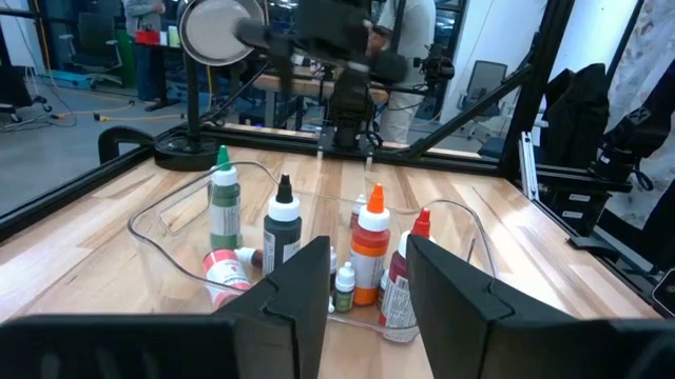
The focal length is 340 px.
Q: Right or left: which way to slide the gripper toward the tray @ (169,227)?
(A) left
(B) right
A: (A) left
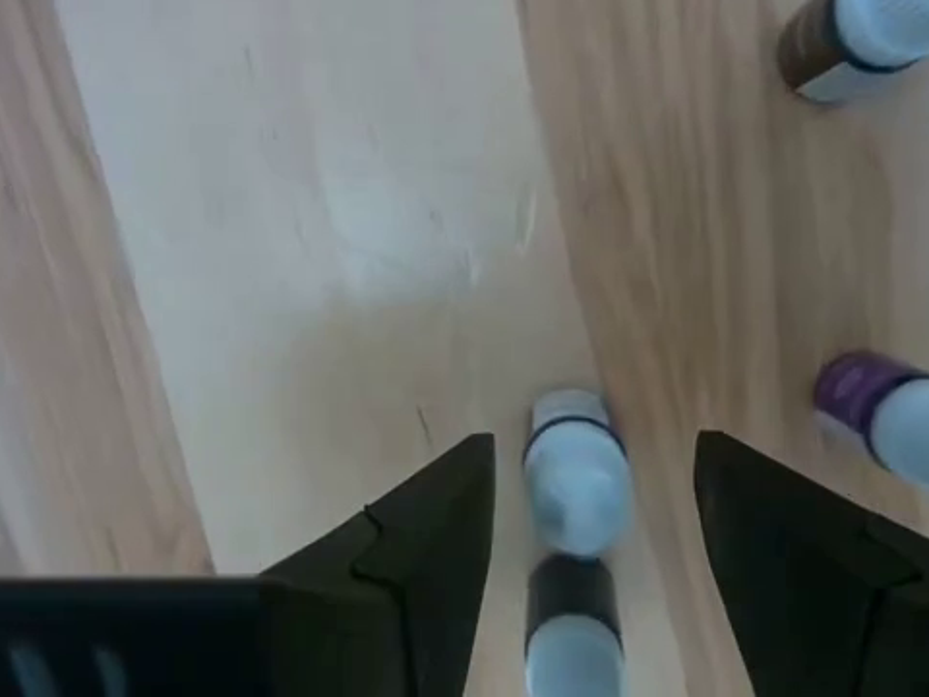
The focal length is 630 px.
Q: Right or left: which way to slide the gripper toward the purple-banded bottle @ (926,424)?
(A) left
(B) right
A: (B) right
